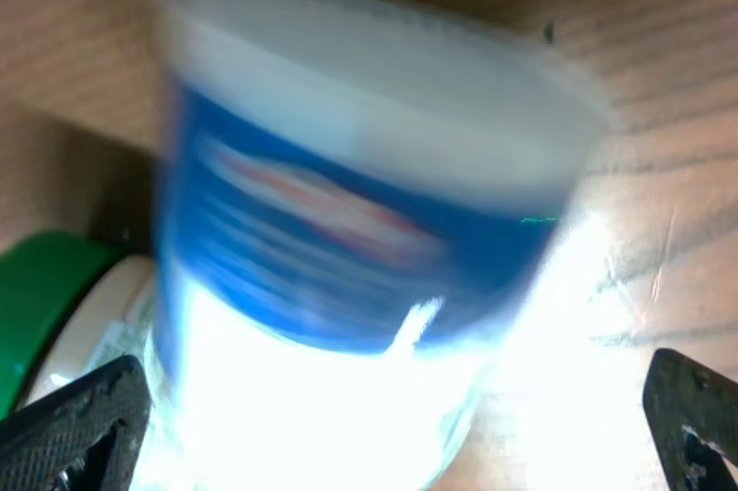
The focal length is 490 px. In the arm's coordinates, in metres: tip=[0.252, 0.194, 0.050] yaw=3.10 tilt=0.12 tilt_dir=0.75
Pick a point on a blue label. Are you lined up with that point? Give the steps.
Blue label: pixel (320, 262)
Spot straight below the gripper: (392, 349)
Gap right in the image ≈ -0.015 m
Gap up in the image ≈ 0.018 m
Image right, in the arm's axes = (cos(yaw), sin(yaw)) = (cos(3.10), sin(3.10)) = (-0.999, 0.042)
Image up, in the arm's axes = (-sin(yaw), cos(yaw)) = (-0.042, -0.999)
Move = gap right × image right + gap up × image up = -0.015 × (-0.999, 0.042) + 0.018 × (-0.042, -0.999) = (0.014, -0.019) m
Target = tip + move = (0.252, 0.194) + (0.014, -0.019) = (0.266, 0.175) m
Distance to move = √(0.014² + (-0.019)²) = 0.024 m
Lined up (within 0.02 m)? 0.024 ≥ 0.02, so no
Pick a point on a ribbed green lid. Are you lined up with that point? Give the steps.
Ribbed green lid: pixel (20, 300)
Spot straight below the gripper: (392, 349)
Gap right in the image ≈ -0.088 m
Gap up in the image ≈ 0.003 m
Image right, in the arm's axes = (cos(yaw), sin(yaw)) = (cos(3.10), sin(3.10)) = (-0.999, 0.042)
Image up, in the arm's axes = (-sin(yaw), cos(yaw)) = (-0.042, -0.999)
Move = gap right × image right + gap up × image up = -0.088 × (-0.999, 0.042) + 0.003 × (-0.042, -0.999) = (0.088, -0.007) m
Target = tip + move = (0.252, 0.194) + (0.088, -0.007) = (0.340, 0.187) m
Distance to move = √(0.088² + (-0.007)²) = 0.088 m
Lined up (within 0.02 m)? 0.088 ≥ 0.02, so no
